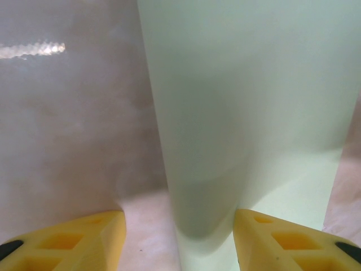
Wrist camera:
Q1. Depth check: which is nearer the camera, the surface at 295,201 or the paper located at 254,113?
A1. The paper located at 254,113 is closer.

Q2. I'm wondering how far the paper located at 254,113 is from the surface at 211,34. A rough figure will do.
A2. roughly 0.03 metres

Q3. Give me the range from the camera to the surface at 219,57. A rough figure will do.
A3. I'd say 0.07 metres.

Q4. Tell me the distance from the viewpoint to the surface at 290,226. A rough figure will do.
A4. Approximately 0.07 metres.

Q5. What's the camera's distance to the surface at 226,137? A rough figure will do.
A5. 0.08 metres.

